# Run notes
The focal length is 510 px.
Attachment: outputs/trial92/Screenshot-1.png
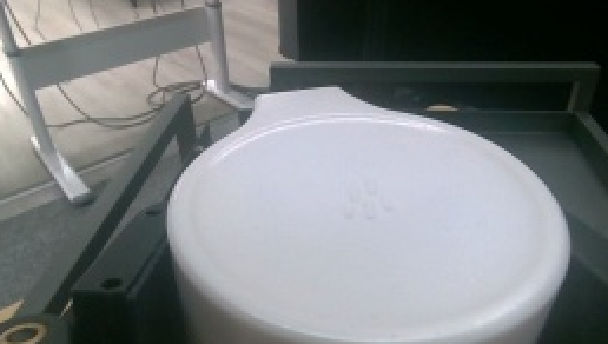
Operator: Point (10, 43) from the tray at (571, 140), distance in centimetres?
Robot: 193.6cm
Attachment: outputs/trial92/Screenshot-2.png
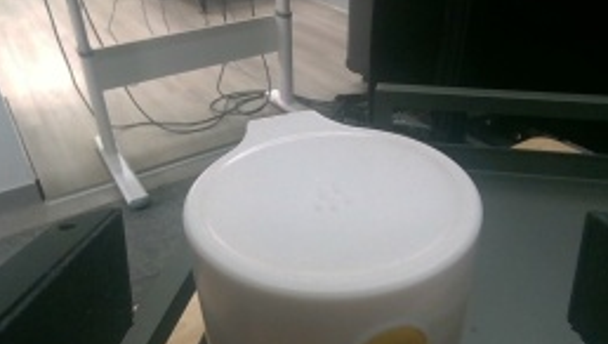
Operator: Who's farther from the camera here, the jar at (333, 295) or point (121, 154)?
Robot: Point (121, 154)
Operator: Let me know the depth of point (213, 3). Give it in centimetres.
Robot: 325.9cm
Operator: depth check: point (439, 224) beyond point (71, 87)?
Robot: Nope
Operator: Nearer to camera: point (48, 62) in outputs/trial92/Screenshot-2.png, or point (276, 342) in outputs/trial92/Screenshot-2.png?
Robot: Point (276, 342) in outputs/trial92/Screenshot-2.png
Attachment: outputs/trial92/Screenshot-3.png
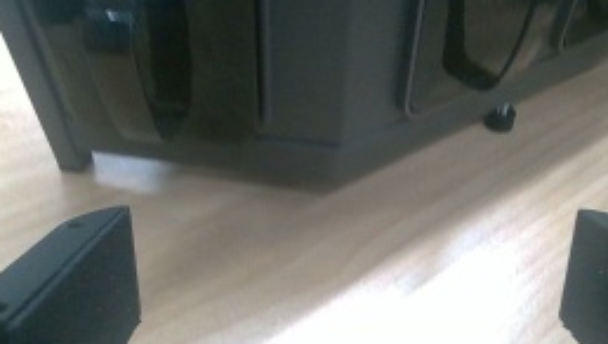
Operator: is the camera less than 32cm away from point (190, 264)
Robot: Yep
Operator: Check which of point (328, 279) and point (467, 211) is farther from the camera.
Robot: Point (467, 211)
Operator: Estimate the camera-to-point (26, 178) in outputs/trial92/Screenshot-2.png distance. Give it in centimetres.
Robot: 181.0cm
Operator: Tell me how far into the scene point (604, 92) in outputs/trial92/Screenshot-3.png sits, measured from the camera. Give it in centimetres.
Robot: 31.2cm
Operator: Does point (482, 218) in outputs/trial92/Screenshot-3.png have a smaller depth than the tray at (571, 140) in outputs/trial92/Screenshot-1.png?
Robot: Yep
